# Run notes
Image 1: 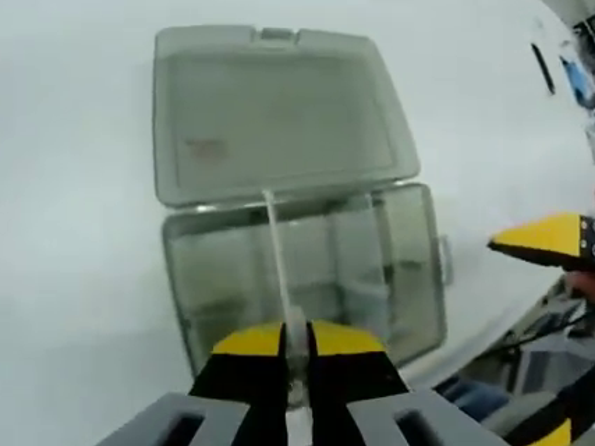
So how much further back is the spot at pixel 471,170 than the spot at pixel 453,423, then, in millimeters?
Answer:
Approximately 219 mm
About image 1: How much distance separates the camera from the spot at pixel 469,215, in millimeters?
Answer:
Approximately 259 mm
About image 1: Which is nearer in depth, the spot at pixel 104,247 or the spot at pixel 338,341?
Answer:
The spot at pixel 338,341
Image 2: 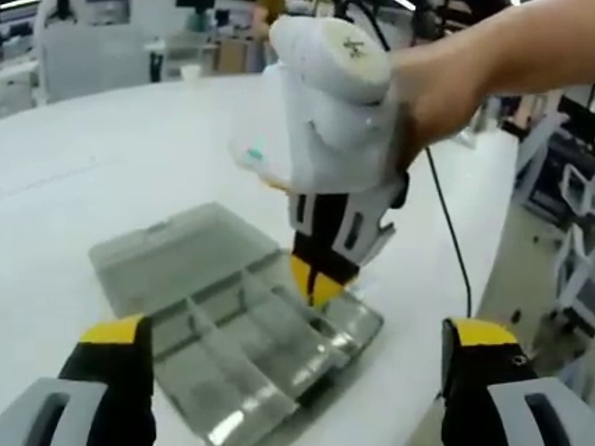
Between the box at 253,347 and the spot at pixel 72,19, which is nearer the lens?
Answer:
The box at 253,347
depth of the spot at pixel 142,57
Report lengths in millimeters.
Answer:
Approximately 1015 mm
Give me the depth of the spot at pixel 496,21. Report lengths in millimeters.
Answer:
Approximately 122 mm
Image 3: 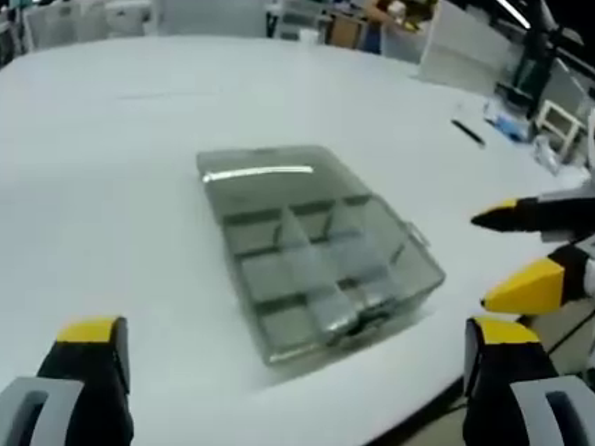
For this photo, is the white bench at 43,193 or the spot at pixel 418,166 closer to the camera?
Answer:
The white bench at 43,193
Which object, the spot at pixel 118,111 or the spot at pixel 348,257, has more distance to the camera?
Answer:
The spot at pixel 118,111
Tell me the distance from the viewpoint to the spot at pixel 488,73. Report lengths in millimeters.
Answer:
Approximately 1203 mm
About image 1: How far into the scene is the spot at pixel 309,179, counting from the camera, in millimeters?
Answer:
Approximately 185 mm
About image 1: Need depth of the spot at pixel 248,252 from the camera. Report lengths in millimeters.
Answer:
Approximately 187 mm
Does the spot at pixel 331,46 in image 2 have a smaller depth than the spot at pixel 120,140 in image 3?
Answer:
Yes
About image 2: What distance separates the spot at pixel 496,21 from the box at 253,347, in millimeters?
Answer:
Approximately 306 mm
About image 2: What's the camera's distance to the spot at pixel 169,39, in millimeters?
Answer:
Approximately 2280 mm
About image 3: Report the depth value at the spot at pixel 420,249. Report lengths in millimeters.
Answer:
Approximately 257 mm
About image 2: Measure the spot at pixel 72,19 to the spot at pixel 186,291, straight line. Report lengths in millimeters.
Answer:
Approximately 2135 mm
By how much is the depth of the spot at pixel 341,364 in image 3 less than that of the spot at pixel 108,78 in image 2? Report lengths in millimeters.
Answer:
725 mm
